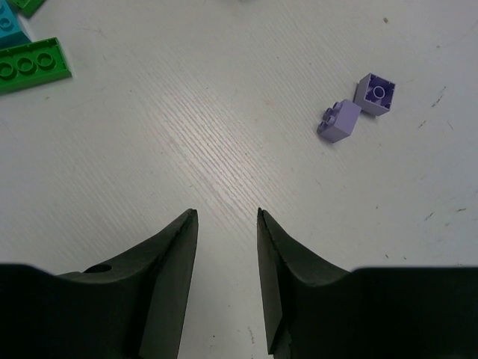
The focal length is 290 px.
### Sorting the lavender lego at pixel [339, 119] and the green lego at pixel [33, 63] by pixel row counted from the top, smallest first, which ends up first in the list: the lavender lego at pixel [339, 119] or the green lego at pixel [33, 63]?
The green lego

### After trading the spots of the lavender lego at pixel [339, 119] and the green lego at pixel [33, 63], which way would the lavender lego at pixel [339, 119] have moved in the picture, right or left?
Left

### From the camera's perspective, is 'to the right of the lavender lego at pixel [339, 119]' a wrong description of where the green lego at pixel [33, 63] is?
Yes

### If you swept your eyes up from the bottom edge of the picture, which of the green lego at pixel [33, 63] or the lavender lego at pixel [339, 119] would you come to first?
The lavender lego

